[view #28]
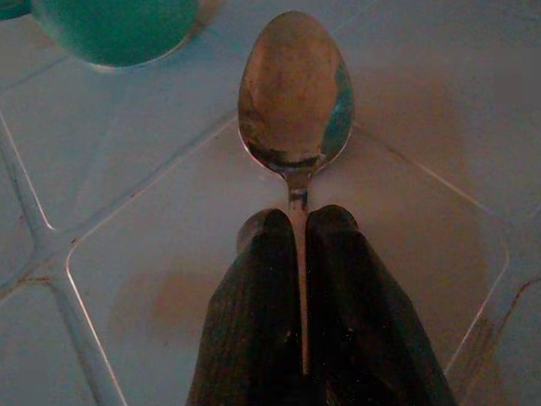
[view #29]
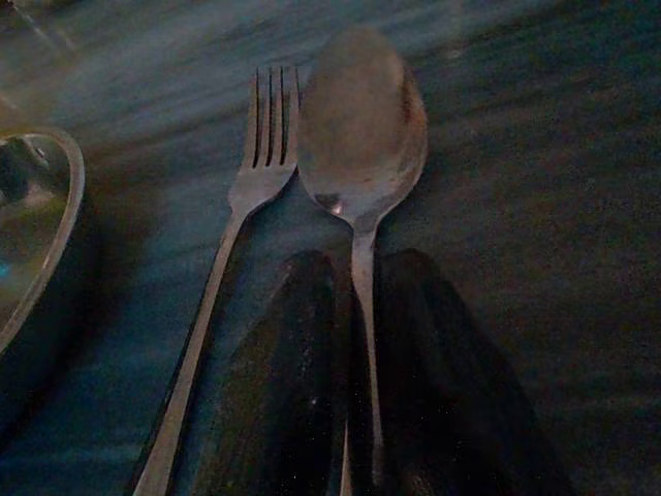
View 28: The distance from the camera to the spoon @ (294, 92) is 4 inches.
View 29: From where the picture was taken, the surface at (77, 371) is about 4 inches away.
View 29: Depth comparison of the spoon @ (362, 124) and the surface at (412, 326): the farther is the spoon @ (362, 124).
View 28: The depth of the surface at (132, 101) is 6 inches.
